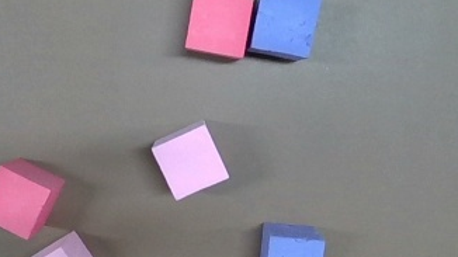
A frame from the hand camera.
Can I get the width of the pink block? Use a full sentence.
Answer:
The width of the pink block is 61 mm.
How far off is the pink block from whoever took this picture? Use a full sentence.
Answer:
The estimated depth of the pink block from the camera is 546 mm.
